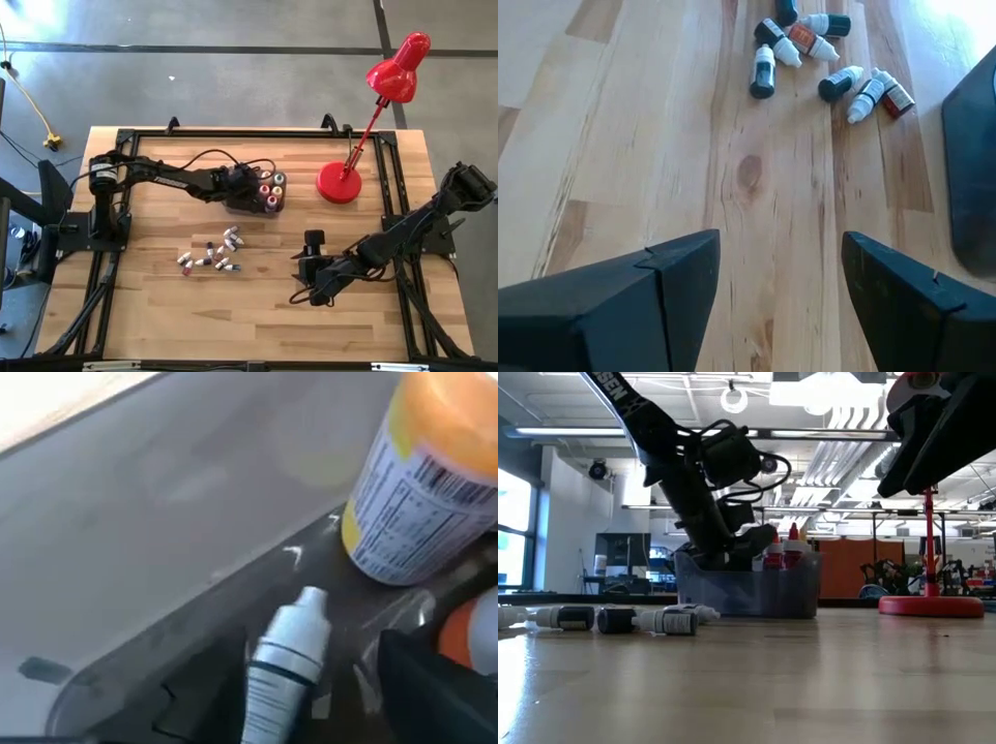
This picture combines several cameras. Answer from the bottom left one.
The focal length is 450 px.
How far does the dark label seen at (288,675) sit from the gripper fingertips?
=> The fingertips are 1.5 centimeters from the dark label seen at (288,675).
